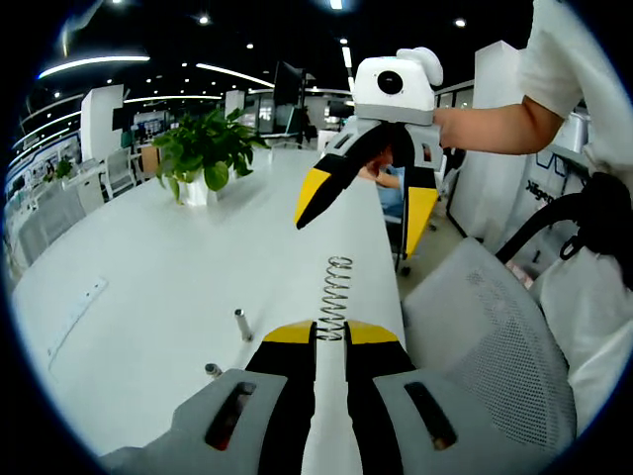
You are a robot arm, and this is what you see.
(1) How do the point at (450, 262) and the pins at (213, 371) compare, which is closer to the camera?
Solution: the pins at (213, 371)
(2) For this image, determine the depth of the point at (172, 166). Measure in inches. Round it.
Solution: 19 in
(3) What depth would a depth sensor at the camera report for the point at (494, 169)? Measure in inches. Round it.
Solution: 69 in
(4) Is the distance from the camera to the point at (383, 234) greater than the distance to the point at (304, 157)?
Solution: no
